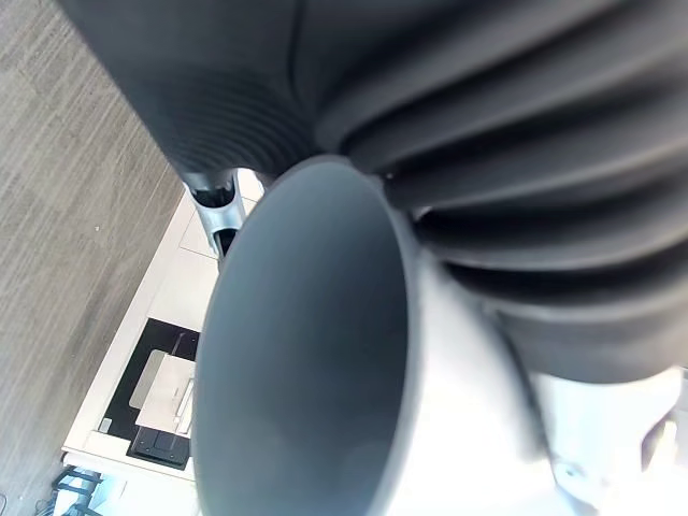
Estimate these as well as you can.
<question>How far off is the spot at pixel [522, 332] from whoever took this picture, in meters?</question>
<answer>0.063 meters.</answer>
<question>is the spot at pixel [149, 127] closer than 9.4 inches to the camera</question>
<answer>Yes.</answer>
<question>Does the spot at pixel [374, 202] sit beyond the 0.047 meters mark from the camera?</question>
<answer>Yes.</answer>
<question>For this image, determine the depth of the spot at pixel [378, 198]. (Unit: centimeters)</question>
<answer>7.1 centimeters.</answer>
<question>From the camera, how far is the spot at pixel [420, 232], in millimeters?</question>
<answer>64 millimeters.</answer>
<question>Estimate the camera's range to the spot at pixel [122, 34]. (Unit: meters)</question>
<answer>0.070 meters.</answer>
